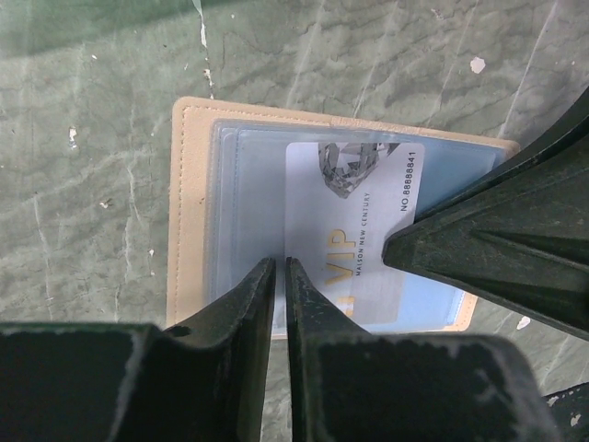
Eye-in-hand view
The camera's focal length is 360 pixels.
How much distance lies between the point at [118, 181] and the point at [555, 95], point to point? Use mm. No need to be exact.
Roughly 203 mm.
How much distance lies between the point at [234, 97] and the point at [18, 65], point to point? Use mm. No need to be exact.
Roughly 68 mm.
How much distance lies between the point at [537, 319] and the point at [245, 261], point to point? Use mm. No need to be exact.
Roughly 114 mm.
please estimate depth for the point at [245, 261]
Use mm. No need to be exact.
Roughly 153 mm.
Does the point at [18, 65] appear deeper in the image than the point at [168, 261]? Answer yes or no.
No.
